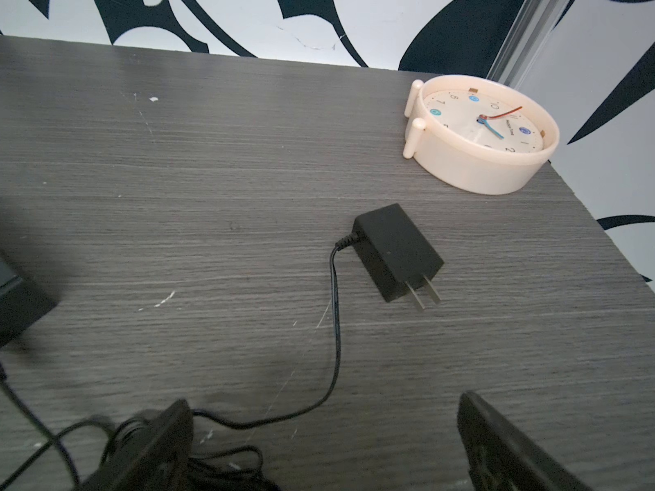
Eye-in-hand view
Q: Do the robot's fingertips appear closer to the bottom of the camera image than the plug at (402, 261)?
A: Yes
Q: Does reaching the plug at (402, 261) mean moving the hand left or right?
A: Right
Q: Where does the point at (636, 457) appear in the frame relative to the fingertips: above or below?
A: Below
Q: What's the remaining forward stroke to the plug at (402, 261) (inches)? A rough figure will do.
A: 3 inches
